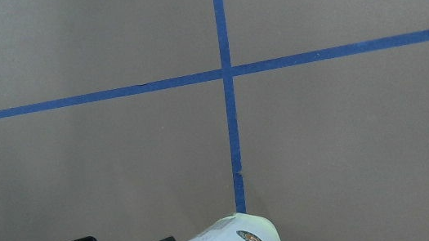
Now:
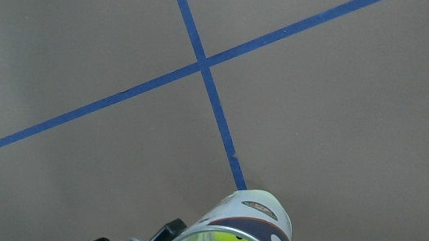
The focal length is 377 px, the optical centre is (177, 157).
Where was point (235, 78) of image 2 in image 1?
[257, 93]
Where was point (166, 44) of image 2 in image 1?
[193, 45]
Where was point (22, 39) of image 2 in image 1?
[52, 12]
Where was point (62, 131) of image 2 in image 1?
[74, 113]
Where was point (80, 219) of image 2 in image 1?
[75, 203]
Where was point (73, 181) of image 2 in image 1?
[74, 165]
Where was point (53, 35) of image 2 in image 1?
[83, 14]
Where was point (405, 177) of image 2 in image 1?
[414, 233]
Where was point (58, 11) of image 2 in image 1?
out of view
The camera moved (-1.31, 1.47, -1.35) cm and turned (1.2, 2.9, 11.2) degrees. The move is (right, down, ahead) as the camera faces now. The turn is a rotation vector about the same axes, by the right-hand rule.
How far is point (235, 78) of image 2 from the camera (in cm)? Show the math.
In image 1: (257, 93)
Lens distortion: small
With the camera's turn undone = (257, 93) rotated by (-1.2, -2.9, -11.2) degrees = (224, 89)
Shift in x = 224 - 235 = -11 px
Pixels from centre = 224 - 177 = 47 px
Depth = (focal length * move right - pixels from centre * move ahead) / shift = (377 * (-1.31) - 47 * (-1.35)) / (-11) = (-493.87 - (-63.45)) / (-11) = -430.42 / (-11) = 39.1 cm
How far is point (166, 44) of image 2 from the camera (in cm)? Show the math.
In image 1: (193, 45)
Lens distortion: small
With the camera's turn undone = (193, 45) rotated by (-1.2, -2.9, -11.2) degrees = (153, 54)
Shift in x = 153 - 166 = -13 px
Pixels from centre = 153 - 177 = -24 px
Depth = (focal length * move right - pixels from centre * move ahead) / shift = (377 * (-1.31) - (-24) * (-1.35)) / (-13) = (-493.87 - 32.4) / (-13) = -526.27 / (-13) = 40.5 cm
